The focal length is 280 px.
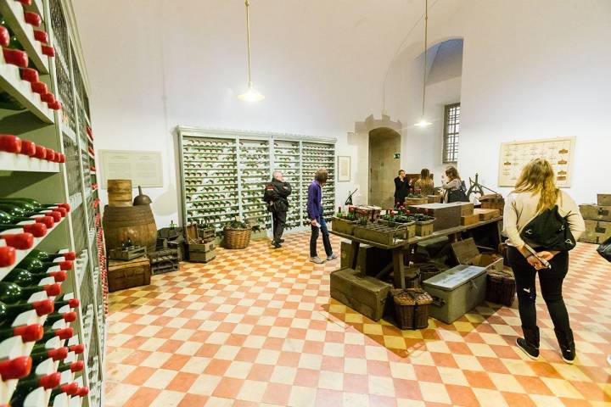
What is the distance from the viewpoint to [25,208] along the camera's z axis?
103 centimetres

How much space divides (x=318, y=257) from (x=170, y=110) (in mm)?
4176

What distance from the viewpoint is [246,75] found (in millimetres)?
6602

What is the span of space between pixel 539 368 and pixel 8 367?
3.37m

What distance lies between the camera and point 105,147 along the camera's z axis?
204 inches

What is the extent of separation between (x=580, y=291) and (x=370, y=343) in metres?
3.35

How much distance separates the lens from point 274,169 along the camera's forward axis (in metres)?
7.20

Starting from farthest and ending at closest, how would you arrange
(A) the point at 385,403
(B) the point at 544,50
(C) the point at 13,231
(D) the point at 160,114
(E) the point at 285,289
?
(B) the point at 544,50, (D) the point at 160,114, (E) the point at 285,289, (A) the point at 385,403, (C) the point at 13,231

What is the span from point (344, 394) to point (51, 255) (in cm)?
209

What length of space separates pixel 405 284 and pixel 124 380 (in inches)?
118

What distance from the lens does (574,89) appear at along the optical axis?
6586 mm

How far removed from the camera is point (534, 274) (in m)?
2.48

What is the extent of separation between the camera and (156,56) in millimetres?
5477

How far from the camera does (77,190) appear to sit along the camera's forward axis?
2.29 metres

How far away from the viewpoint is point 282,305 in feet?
11.9

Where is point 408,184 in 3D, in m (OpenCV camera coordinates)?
(3.00, -0.56, 8.27)

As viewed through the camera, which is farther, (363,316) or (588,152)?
(588,152)

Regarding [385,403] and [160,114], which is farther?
[160,114]

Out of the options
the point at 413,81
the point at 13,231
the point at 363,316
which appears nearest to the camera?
the point at 13,231

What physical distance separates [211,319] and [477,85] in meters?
9.05

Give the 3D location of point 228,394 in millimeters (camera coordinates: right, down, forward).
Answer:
(-592, 1476, 2191)

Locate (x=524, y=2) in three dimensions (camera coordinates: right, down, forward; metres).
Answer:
(5.47, -5.00, 7.08)

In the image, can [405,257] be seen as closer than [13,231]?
No
